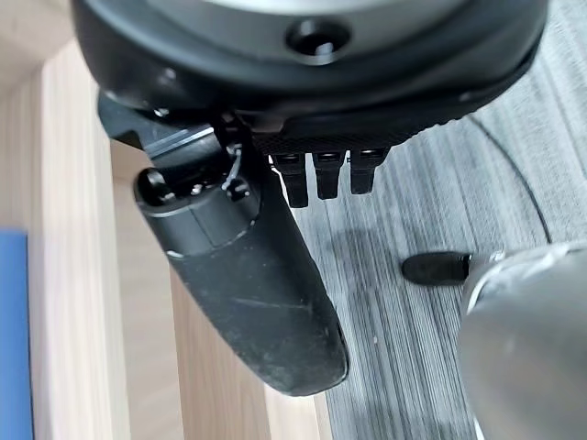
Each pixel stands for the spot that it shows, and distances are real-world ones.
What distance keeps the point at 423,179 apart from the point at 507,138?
0.167 metres

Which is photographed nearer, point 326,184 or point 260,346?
point 260,346

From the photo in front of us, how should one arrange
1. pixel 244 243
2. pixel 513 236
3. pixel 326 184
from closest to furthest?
pixel 244 243 < pixel 326 184 < pixel 513 236

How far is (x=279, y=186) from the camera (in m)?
0.069

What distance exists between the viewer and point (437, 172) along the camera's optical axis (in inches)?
22.95

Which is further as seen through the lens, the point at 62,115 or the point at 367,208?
the point at 367,208

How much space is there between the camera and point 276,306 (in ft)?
0.237

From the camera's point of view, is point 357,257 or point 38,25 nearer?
point 38,25

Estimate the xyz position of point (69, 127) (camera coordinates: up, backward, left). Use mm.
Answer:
(96, -265, 213)

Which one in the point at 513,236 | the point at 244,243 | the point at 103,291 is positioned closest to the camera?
the point at 244,243

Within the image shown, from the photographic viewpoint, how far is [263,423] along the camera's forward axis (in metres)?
0.538

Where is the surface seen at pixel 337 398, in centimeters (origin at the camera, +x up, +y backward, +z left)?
(-36.7, -59.7, -9.9)

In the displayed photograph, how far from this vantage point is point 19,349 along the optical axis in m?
0.254

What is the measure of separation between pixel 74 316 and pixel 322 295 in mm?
253

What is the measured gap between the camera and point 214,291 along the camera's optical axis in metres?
0.067

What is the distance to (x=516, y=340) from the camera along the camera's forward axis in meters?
0.176

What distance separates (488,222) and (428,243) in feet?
0.370

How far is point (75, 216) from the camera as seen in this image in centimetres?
24.8

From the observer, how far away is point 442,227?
0.567 meters

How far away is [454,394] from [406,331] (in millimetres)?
137

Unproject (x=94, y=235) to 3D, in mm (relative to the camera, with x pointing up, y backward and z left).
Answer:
(-6, -235, 167)

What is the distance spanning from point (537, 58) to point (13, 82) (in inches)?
33.32
